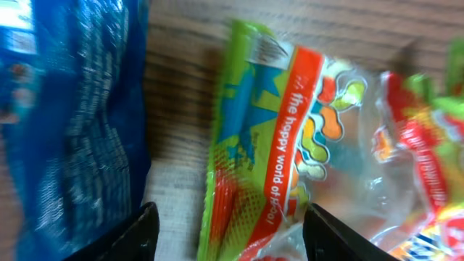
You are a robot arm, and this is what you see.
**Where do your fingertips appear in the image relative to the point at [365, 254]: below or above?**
Above

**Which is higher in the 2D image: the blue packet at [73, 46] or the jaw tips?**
The blue packet at [73, 46]

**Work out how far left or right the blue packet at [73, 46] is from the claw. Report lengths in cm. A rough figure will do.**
Left by 5 cm

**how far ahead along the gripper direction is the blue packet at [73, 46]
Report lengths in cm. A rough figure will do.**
1 cm

